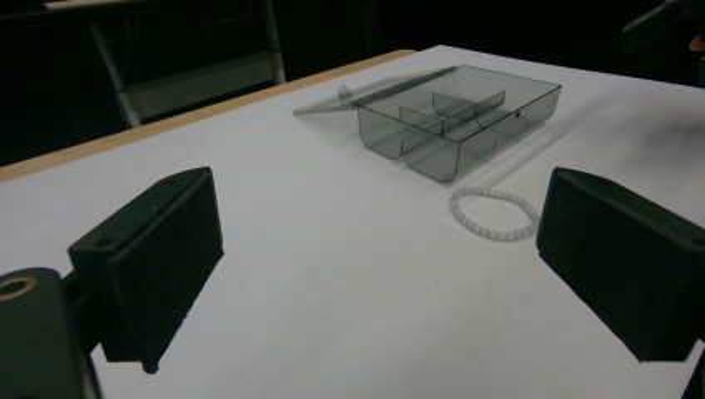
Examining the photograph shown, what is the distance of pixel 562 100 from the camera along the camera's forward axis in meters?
0.466

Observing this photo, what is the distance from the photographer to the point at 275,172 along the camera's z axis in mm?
357

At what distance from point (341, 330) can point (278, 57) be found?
188.7 centimetres

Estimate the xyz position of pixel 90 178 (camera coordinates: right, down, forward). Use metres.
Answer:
(-0.268, -0.022, 0.366)

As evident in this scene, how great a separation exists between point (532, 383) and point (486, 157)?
0.214 meters

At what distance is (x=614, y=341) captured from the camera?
0.191 meters

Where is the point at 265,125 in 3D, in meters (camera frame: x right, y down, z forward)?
(-0.109, -0.093, 0.450)

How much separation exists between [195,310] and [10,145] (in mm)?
1730

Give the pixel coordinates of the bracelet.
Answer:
[494, 213]

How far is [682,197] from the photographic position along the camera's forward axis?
0.287m

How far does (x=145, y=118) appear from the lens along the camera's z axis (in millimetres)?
1621

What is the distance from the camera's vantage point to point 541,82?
0.390m

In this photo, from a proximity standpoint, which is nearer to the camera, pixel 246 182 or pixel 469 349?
pixel 469 349

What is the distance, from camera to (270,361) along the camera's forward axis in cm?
19.4

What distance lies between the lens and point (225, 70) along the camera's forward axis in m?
1.766

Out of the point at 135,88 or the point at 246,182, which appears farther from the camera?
the point at 135,88

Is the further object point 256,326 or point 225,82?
point 225,82

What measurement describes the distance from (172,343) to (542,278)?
228 millimetres
